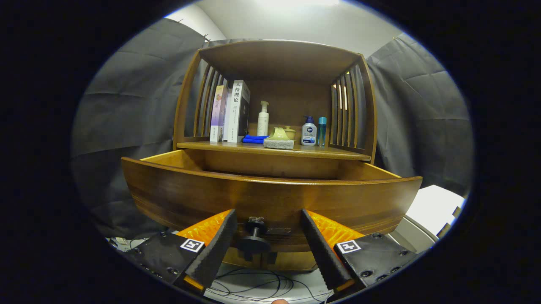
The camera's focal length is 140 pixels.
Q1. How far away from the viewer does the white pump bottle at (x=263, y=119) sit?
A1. Around 534 mm.

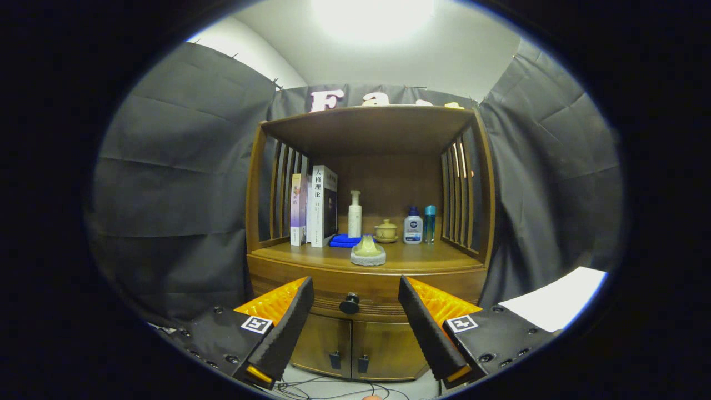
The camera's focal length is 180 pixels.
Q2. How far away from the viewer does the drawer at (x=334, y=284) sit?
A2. Around 334 mm.

